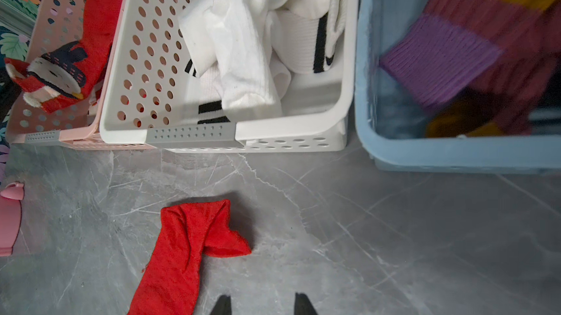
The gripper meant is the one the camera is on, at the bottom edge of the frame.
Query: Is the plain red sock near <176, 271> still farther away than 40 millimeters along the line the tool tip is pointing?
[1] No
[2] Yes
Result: [2] Yes
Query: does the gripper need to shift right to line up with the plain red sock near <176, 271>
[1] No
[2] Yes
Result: [1] No
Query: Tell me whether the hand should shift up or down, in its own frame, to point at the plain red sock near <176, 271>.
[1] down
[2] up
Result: [1] down
